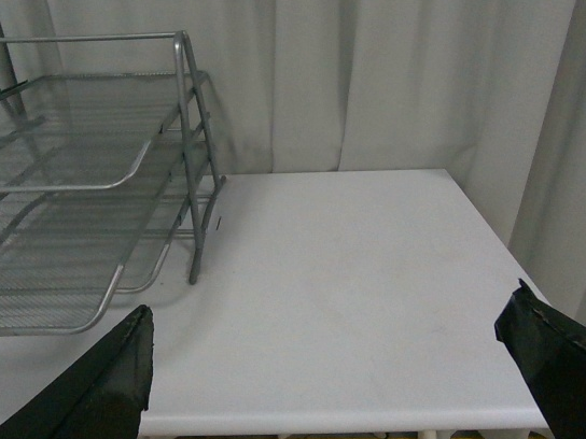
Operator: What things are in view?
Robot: A metal mesh rack, a white table, pale curtains and two dark gripper fingers.
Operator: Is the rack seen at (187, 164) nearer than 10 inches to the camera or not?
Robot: No
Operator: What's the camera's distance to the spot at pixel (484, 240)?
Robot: 23.1 inches
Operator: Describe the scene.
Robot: A grey metal rack with mesh shelves stands on the left side of a white table. The rest of the tabletop is clear, and pale curtains hang behind it. Two dark gripper fingers reach in from the lower corners.
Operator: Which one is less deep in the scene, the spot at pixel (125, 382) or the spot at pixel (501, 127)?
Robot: The spot at pixel (125, 382)
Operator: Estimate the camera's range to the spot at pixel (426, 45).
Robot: 24.8 inches
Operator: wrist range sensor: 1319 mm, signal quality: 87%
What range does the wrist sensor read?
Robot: 1319 mm
